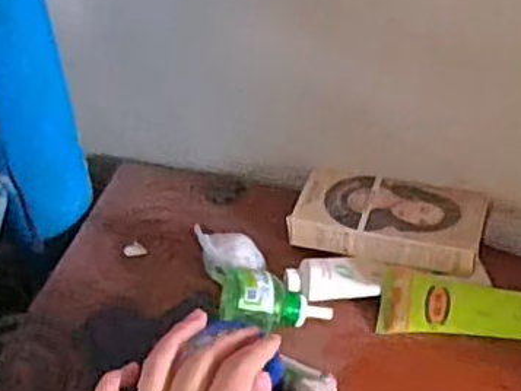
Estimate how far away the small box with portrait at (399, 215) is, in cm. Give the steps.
Endpoints: (294, 204), (482, 237)
Actual size ≈ 14.0 cm
Size in the image = √((482 − 294)² + (237 − 204)²) = 191 px
Focal length ≈ 820 px
Distance = focal length × actual size / size in the image = 820 × 14.0 / 191 = 60.1 cm
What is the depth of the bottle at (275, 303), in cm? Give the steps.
Endpoints: (219, 284), (333, 314)
Actual size ≈ 7.8 cm
Size in the image = √((333 − 219)² + (314 − 284)²) = 118 px
Distance = focal length × actual size / size in the image = 820 × 7.8 / 118 = 54.2 cm
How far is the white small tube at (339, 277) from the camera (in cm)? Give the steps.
Endpoints: (284, 279), (382, 276)
Actual size ≈ 7.0 cm
Size in the image = √((382 − 284)² + (279 − 276)²) = 98 px
Distance = focal length × actual size / size in the image = 820 × 7.0 / 98 = 58.6 cm
